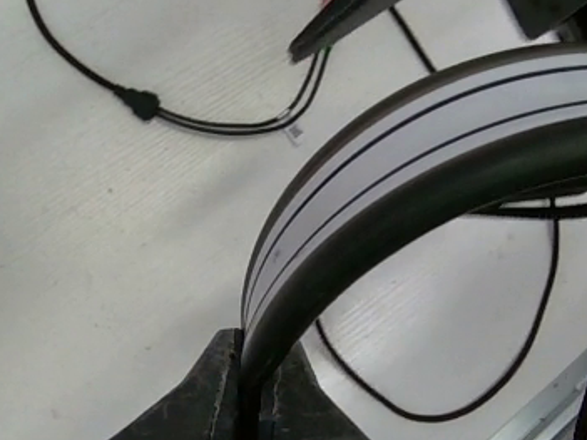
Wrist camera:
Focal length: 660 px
Checking: how far is the spot at pixel (308, 415) from my camera right now? Roughly is fine. Reply in plain English.
Somewhere near 93 mm.
Need the camera-distance difference: the spot at pixel (148, 121) minus the spot at pixel (266, 385). Roughly is fine. Reply in plain English.
The spot at pixel (148, 121) sits 306 mm further back.
the depth at the spot at pixel (437, 323)? Roughly is fine. Reply in plain English.
Roughly 458 mm from the viewpoint.
What distance separates the spot at pixel (148, 121) from the spot at pixel (266, 385)? Roughly is fine. Reply in plain English.
About 330 mm, straight-line.
the spot at pixel (52, 159) further than 300 mm from cam
Yes.
Estimate depth: the spot at pixel (196, 173). Roughly is fine. Reply in plain English.
That's 420 mm.
